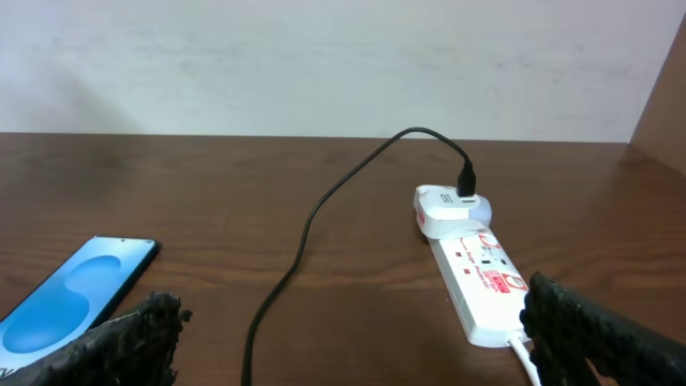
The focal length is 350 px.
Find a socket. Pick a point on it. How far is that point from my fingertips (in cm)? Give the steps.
Where the fingertips would meet: pixel (339, 319), depth ~ 9.5 cm
Socket: pixel (483, 281), depth ~ 29.8 cm
Forward = object depth - fingertip depth = 29.8 - 9.5 = 20.3 cm
Right of the fingertips ~ 12.4 cm
Down from the fingertips ~ 4.3 cm
Total distance = sqrt(forward**2 + right**2 + down**2) = sqrt(20.3**2 + 12.4**2 + 4.3**2) = 24.2 cm
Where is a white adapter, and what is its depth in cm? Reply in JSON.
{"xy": [448, 209], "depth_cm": 33.9}
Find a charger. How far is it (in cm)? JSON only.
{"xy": [308, 227], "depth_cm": 38.5}
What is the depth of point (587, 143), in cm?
64.1
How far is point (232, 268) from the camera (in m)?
0.336
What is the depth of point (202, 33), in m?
0.525
